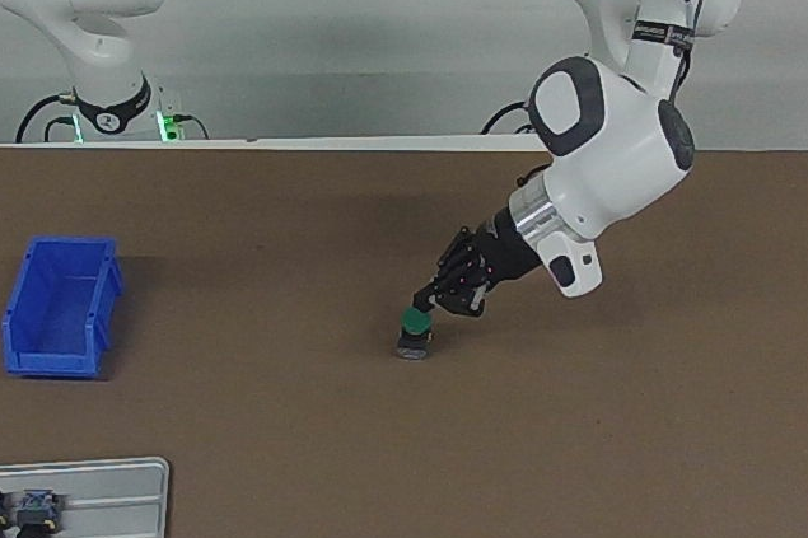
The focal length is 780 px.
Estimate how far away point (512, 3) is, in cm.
174.8
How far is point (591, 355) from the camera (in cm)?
102.8
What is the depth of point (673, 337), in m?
1.042
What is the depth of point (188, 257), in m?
1.113
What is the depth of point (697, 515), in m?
0.900
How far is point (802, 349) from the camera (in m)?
1.043
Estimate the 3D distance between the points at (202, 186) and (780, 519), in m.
0.893
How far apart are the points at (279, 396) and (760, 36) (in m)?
1.546
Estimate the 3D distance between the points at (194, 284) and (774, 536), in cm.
78.3
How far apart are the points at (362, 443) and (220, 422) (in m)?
0.176
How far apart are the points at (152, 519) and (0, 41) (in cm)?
134.2
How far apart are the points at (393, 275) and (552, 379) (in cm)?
26.1
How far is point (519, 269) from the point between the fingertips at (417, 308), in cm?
15.5
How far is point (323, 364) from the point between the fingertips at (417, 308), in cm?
15.5
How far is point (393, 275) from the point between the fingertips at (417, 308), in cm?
16.6
